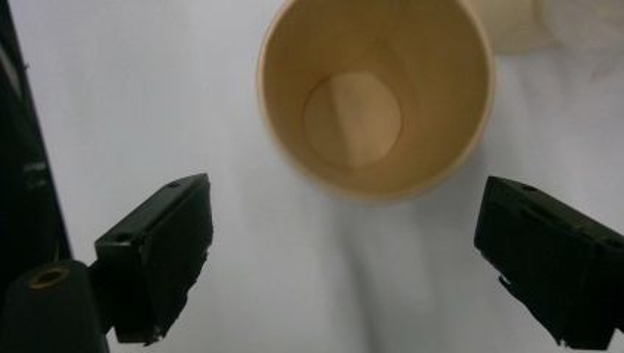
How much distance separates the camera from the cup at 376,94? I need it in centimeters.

17.7 centimeters

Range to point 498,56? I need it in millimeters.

175 millimeters

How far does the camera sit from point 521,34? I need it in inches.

6.0 inches

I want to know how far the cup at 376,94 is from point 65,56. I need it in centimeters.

18.0 centimeters

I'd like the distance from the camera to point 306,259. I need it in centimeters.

18.2 centimeters

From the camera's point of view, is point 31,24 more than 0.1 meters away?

Yep

